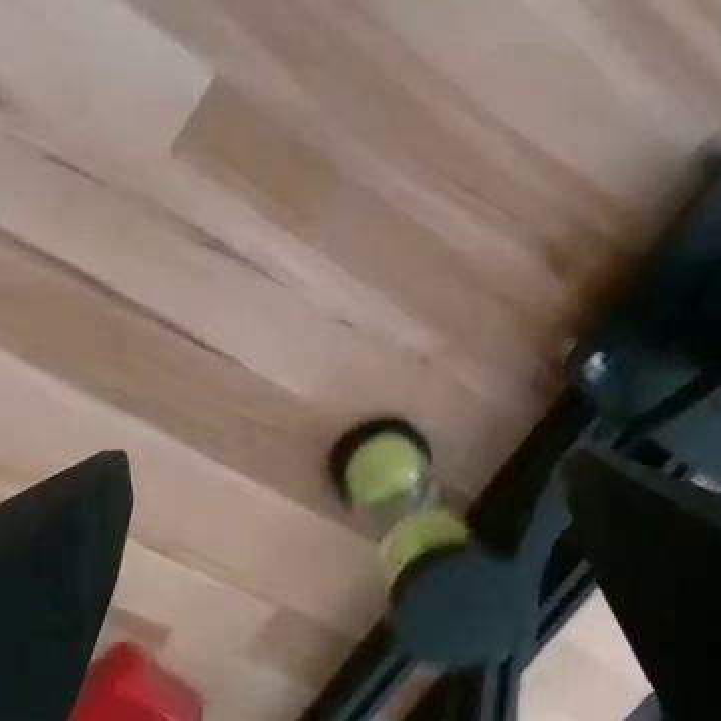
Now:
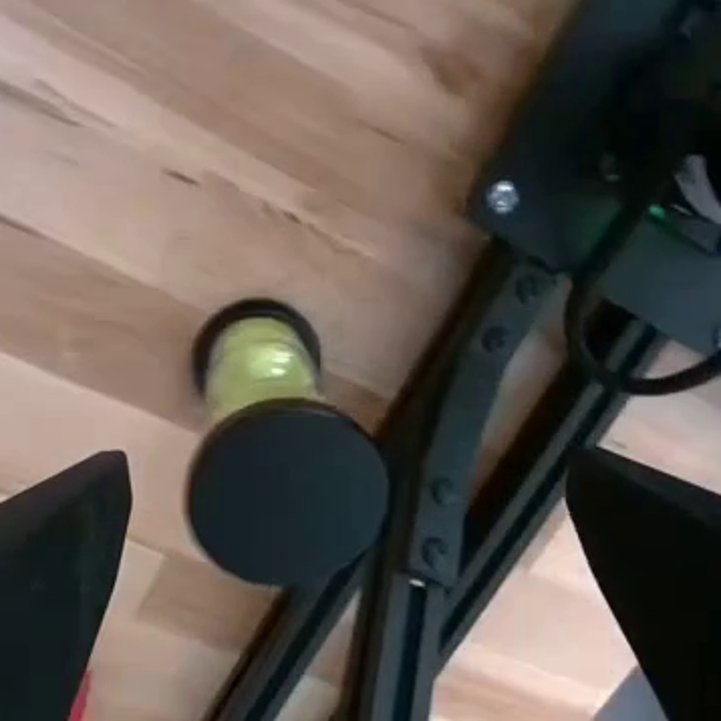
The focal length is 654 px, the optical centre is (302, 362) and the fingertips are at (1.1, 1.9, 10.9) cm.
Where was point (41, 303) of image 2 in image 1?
[219, 409]
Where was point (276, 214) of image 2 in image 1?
[413, 356]
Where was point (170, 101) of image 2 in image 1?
[350, 268]
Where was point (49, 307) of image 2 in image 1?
[224, 412]
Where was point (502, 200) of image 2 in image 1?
[593, 369]
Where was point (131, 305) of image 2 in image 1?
[289, 415]
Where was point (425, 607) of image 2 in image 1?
[508, 675]
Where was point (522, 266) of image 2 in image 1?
[599, 418]
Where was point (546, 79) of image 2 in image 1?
[637, 285]
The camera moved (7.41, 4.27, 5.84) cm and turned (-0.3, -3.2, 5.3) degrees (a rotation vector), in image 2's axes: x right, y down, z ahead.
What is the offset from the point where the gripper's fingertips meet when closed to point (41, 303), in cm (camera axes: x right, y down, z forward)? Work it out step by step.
Match in image 1: (219, 409)
Lens distortion: small
With the camera's turn undone = (219, 409) rotated by (0.3, 3.2, -5.3) degrees = (260, 411)
Parallax in x = 260 − 41 = 219 px
Pixels from centre = 260 − 302 = -42 px
Depth = (focal length × move right − pixels from centre × move ahead) ÷ parallax = (654 × 7.41 − (-42) × 5.84) ÷ 219 = (4846.14 − (-245.28)) ÷ 219 = 5091.42 ÷ 219 = 23.2 cm
Right of the camera = (x − centre x) × depth ÷ focal length = (41 − 302) × 23.2 ÷ 654 = -9.3 cm
Down from the camera = (y − centre y) × depth ÷ focal length = (303 − 362) × 23.2 ÷ 654 = -2.1 cm
From the fingertips = (right, down, depth) − fingertips = (-9.3, -2.1, 23.2) − (1.1, 1.9, 10.9) = (-10.4, -4.0, 12.3) cm
Would closing now pinch that exact spot? no
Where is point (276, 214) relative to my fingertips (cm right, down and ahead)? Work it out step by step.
Match in image 1: (413, 356)
Lens distortion: small
With the camera's turn undone = (413, 356) rotated by (0.3, 3.2, -5.3) degrees = (450, 340)
Parallax in x = 450 − 276 = 174 px
Pixels from centre = 450 − 302 = 148 px
Depth = (focal length × move right − pixels from centre × move ahead) ÷ parallax = (654 × 7.41 − 148 × 5.84) ÷ 174 = (4846.14 − 864.32) ÷ 174 = 3981.82 ÷ 174 = 22.9 cm
Right of the camera = (x − centre x) × depth ÷ focal length = (276 − 302) × 22.9 ÷ 654 = -0.9 cm
Down from the camera = (y − centre y) × depth ÷ focal length = (214 − 362) × 22.9 ÷ 654 = -5.2 cm
From the fingertips = (right, down, depth) − fingertips = (-0.9, -5.2, 22.9) − (1.1, 1.9, 10.9) = (-2.0, -7.1, 12.0) cm
Would closing now pinch that exact spot? no
